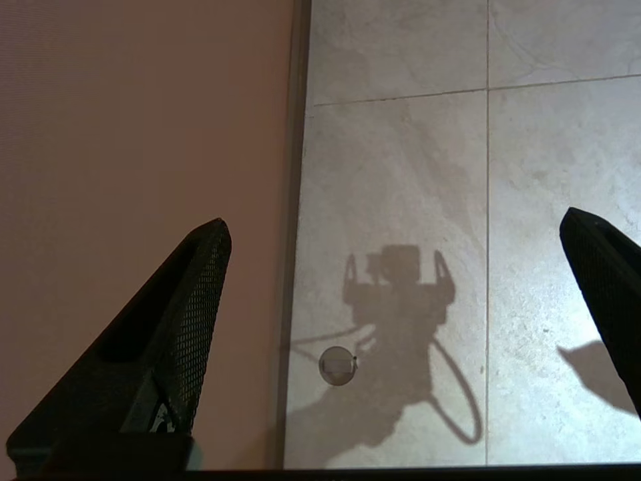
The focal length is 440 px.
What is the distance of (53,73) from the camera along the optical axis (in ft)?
1.200

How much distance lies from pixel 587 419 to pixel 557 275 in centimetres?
19.7

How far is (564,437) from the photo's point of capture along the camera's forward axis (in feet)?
1.846

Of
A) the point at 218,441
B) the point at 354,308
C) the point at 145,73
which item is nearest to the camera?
the point at 145,73

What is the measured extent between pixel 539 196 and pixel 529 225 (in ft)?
0.145

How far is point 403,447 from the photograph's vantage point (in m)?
0.644

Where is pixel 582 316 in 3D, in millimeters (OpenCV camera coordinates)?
(360, 104, 568)

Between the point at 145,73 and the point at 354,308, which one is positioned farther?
the point at 354,308

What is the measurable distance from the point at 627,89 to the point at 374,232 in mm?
416

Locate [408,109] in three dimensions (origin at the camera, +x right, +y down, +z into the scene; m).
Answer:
(0.146, -0.215, 0.707)

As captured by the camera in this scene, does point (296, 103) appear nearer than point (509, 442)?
No

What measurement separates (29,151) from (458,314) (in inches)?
21.28

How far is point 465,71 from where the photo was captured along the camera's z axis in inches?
26.76

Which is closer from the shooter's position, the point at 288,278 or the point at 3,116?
the point at 3,116

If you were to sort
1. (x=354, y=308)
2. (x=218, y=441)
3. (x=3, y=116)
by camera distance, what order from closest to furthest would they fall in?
(x=3, y=116) → (x=218, y=441) → (x=354, y=308)

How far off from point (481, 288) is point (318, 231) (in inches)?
10.90

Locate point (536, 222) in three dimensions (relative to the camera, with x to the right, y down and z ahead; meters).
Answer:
(0.310, -0.027, 0.601)

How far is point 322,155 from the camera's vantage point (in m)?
0.756

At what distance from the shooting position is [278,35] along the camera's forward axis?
0.726 metres

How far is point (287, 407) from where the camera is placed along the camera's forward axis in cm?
72.6

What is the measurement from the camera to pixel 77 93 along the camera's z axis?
0.384 m

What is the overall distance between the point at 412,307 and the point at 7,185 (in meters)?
0.510

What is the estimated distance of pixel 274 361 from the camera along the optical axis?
701 millimetres
